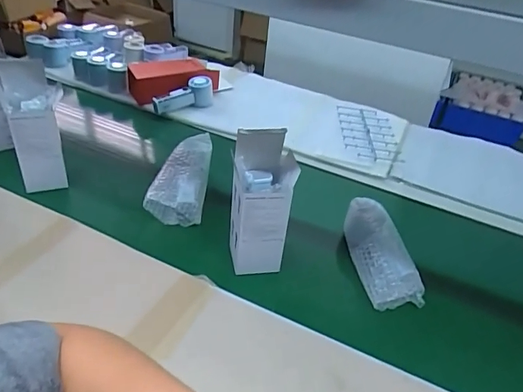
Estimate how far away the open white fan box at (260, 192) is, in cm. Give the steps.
Opposite edges: (269, 129), (259, 274)
Real size ≈ 21.9 cm
Size in pixels = √((269 − 259)² + (274 − 129)²) = 145 px
Focal length ≈ 440 px
Depth = focal length × real size ÷ size in pixels = 440 × 21.9 ÷ 145 = 66.5 cm
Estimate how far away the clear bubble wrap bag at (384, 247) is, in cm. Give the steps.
Opposite edges: (362, 197), (418, 307)
Real size ≈ 19.9 cm
Size in pixels = √((418 − 362)² + (307 − 197)²) = 123 px
Depth = focal length × real size ÷ size in pixels = 440 × 19.9 ÷ 123 = 71.2 cm
